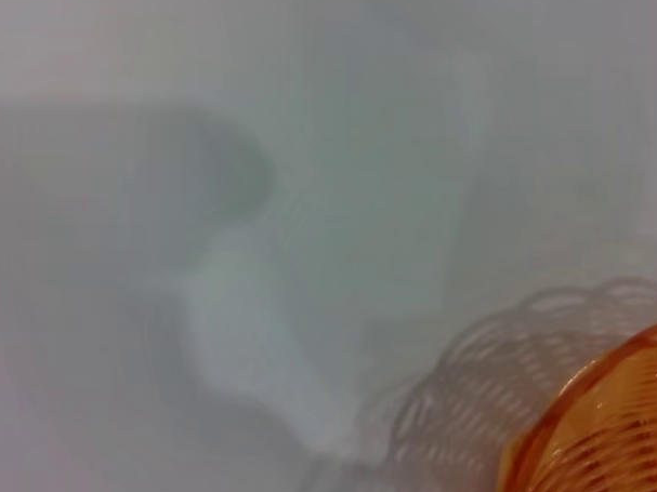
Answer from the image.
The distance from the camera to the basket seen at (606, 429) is 20.6 centimetres.
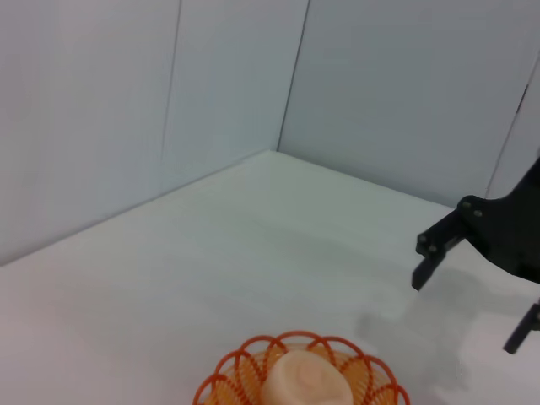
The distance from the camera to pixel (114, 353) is 41.3 centimetres.
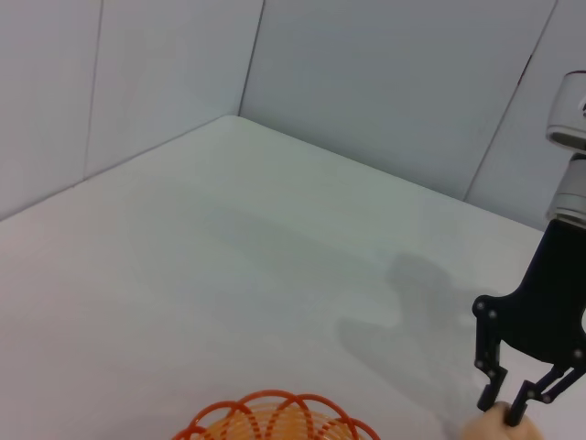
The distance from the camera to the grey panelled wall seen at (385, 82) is 84.2 centimetres.
